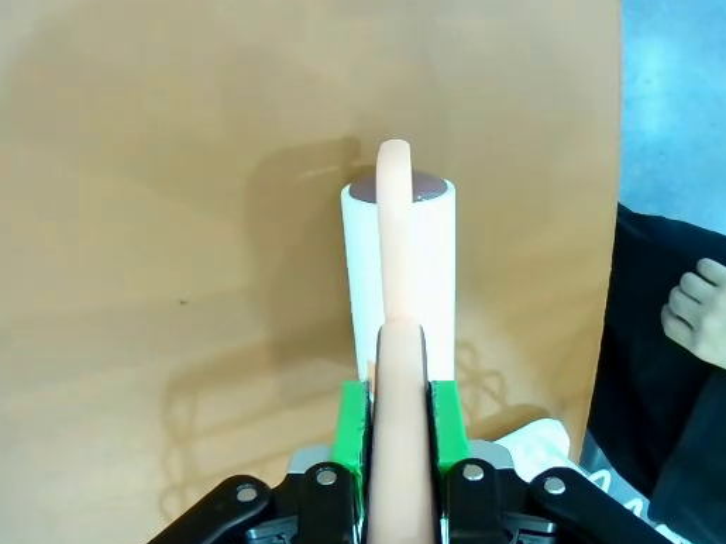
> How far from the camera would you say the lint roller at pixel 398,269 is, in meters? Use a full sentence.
The lint roller at pixel 398,269 has a depth from the camera of 0.156 m.
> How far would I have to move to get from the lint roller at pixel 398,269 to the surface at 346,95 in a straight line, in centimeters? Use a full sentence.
The straight-line distance between the lint roller at pixel 398,269 and the surface at 346,95 is 9.4 cm.
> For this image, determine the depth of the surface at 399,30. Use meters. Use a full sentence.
From where the picture was taken, the surface at 399,30 is about 0.205 m away.
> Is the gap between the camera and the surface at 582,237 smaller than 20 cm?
No
